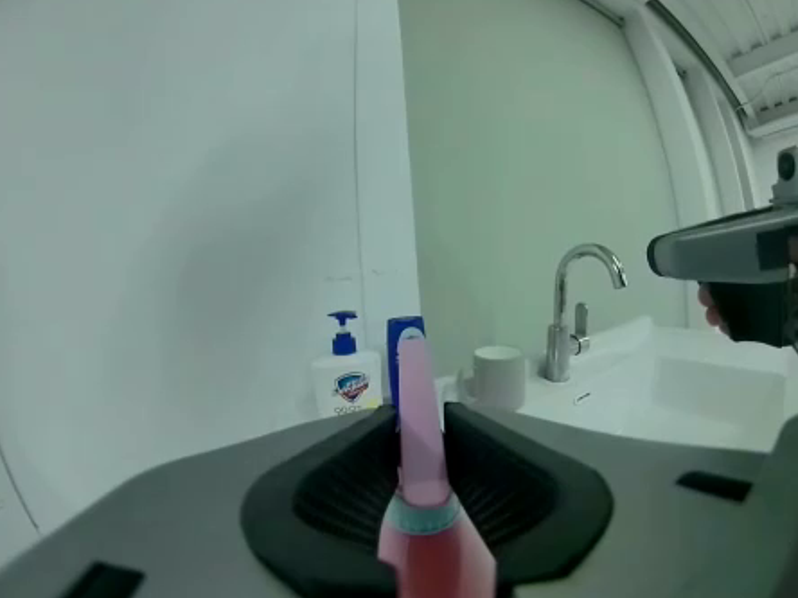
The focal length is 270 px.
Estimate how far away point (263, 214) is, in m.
0.388
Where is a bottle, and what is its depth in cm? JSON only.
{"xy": [347, 378], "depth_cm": 31.7}
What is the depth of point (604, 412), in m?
0.435
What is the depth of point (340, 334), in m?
0.338
